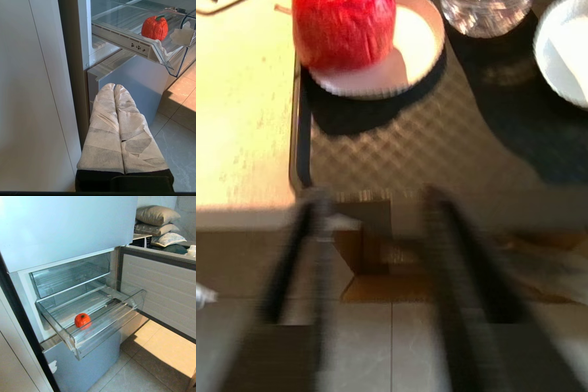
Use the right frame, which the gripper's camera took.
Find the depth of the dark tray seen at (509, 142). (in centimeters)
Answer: 32.3 cm
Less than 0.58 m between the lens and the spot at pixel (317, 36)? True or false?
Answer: true
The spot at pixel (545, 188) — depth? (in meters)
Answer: 0.309 m
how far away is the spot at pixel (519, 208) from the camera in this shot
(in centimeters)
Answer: 31.6 cm
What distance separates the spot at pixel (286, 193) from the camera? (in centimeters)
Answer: 31.3 cm
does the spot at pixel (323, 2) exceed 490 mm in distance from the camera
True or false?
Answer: false
